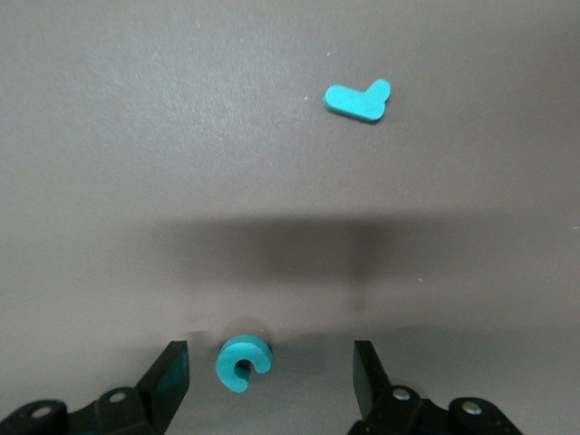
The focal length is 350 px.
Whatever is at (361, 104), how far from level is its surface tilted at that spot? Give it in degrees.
around 1°

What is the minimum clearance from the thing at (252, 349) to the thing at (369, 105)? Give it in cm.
around 11cm

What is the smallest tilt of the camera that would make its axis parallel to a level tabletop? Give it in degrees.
around 81°

